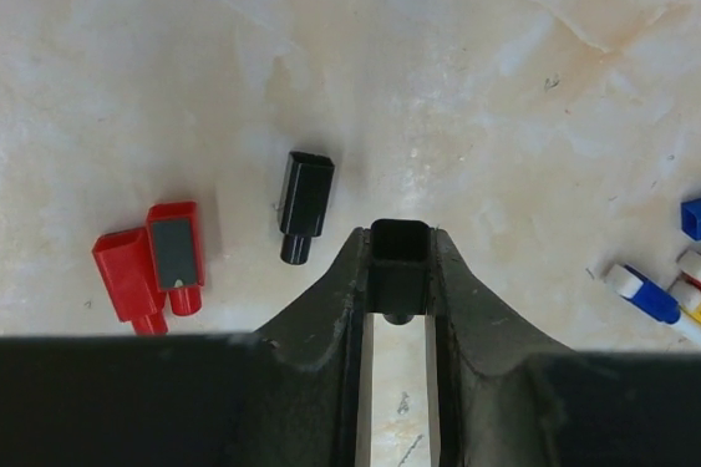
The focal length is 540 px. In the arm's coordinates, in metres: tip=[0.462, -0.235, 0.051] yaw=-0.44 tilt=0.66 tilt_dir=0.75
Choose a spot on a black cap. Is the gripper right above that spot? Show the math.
Black cap: at (402, 245)
Where the gripper would land: (374, 207)
Offset right in the picture ~ -0.003 m
Offset up in the picture ~ 0.004 m
Picture right, in the arm's axes = (cos(yaw), sin(yaw)) = (cos(-0.44), sin(-0.44)) = (0.905, -0.426)
Picture up, in the arm's axes = (-sin(yaw), cos(yaw)) = (0.426, 0.905)
Move = offset right * picture right + offset up * picture up = -0.003 * (0.905, -0.426) + 0.004 * (0.426, 0.905) = (-0.001, 0.005) m
New position = tip + move = (0.462, -0.235) + (-0.001, 0.005) = (0.461, -0.230) m
Length of the move = sqrt((-0.001)**2 + 0.005**2) = 0.005 m
Lined up (within 0.02 m)? 0.005 < 0.02, so yes
